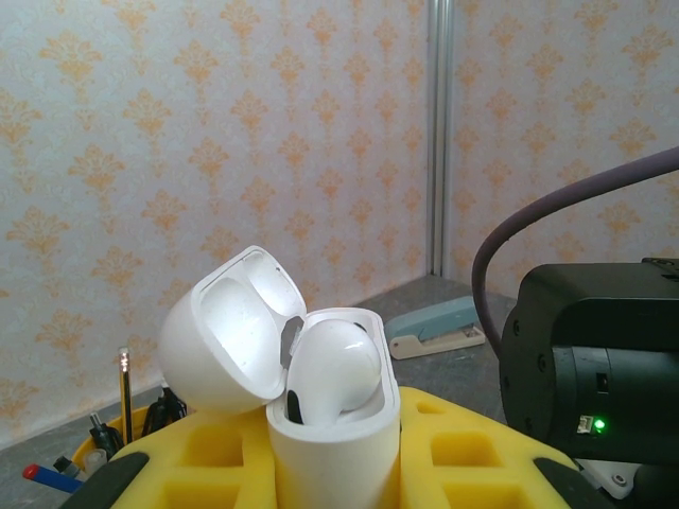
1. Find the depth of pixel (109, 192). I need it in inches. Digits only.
20.0
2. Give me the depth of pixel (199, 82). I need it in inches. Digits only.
21.8
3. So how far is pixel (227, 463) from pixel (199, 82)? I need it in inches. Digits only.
22.4
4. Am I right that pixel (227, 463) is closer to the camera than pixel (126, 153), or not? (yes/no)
Yes
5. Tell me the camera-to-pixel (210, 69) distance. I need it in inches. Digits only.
22.0
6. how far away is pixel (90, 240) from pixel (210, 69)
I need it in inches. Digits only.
10.7
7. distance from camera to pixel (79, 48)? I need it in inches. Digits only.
18.2
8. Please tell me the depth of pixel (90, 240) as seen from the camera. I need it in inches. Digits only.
19.9
